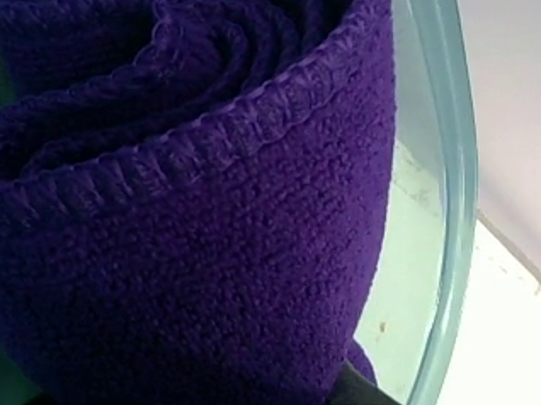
Q: Work out how far the deep purple knitted towel roll at pixel (x=182, y=227) is from the camera's viewpoint.
A: 7.0 cm.
Q: does the point at (x=303, y=133) sit further than 5 cm away from the lens
(yes/no)
A: Yes.
Q: The point at (x=298, y=259) is how far from the camera?
A: 8.0 cm.
Q: Can you tell how far the point at (x=9, y=339) is from the camera?
A: 8.0 cm.
